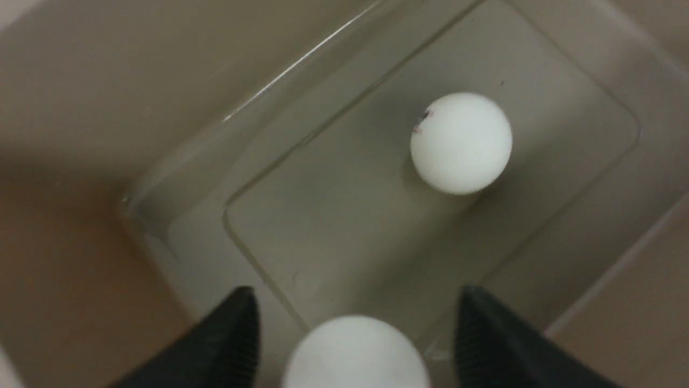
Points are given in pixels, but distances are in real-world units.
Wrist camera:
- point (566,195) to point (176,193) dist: 0.177 m
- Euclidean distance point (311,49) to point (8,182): 0.136 m
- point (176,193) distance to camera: 0.222 m
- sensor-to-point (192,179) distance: 0.224 m
